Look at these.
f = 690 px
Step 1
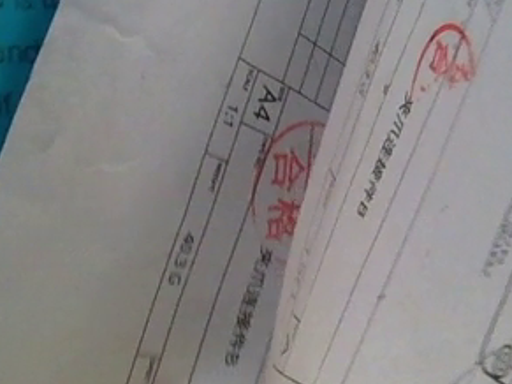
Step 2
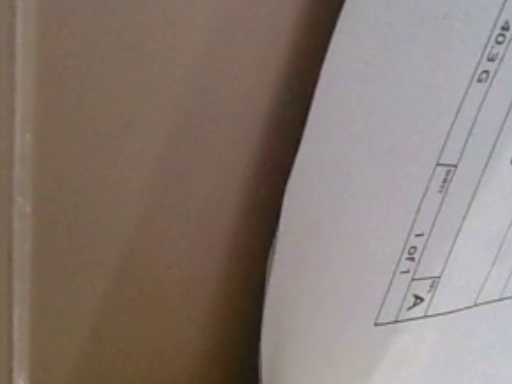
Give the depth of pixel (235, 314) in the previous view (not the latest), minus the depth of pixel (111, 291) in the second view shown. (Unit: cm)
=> 4.8 cm
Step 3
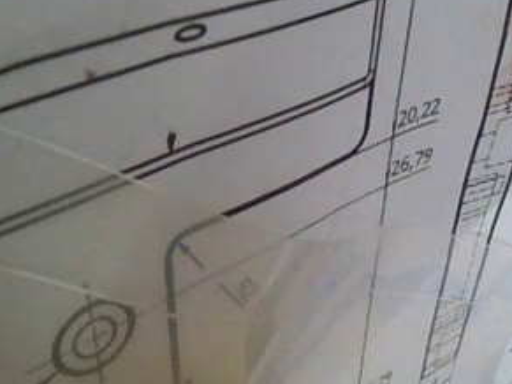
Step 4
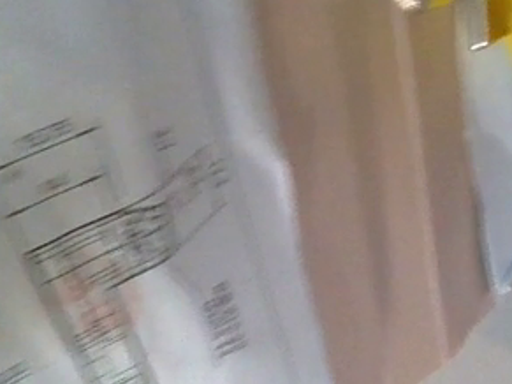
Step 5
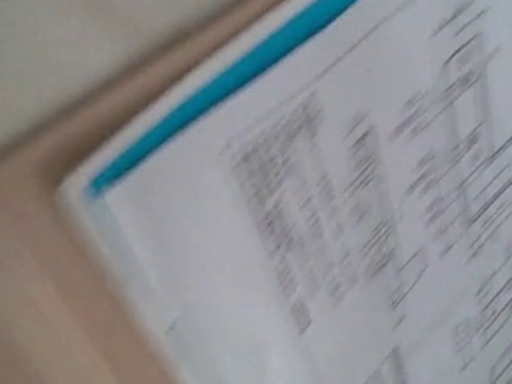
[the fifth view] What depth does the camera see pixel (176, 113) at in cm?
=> 14.3 cm
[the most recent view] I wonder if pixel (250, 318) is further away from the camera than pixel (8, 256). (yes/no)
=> yes
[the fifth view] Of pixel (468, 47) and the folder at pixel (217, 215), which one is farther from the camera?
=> pixel (468, 47)
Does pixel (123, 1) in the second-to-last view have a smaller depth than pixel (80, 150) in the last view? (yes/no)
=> yes
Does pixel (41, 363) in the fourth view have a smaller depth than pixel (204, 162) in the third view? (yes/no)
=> no
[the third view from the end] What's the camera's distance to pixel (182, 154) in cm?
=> 6.6 cm
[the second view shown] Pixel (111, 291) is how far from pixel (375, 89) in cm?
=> 3.7 cm
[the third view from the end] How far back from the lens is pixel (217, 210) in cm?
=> 7.2 cm
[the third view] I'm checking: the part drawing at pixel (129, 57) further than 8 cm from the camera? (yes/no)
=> no
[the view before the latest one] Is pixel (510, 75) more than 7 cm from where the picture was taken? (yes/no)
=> yes
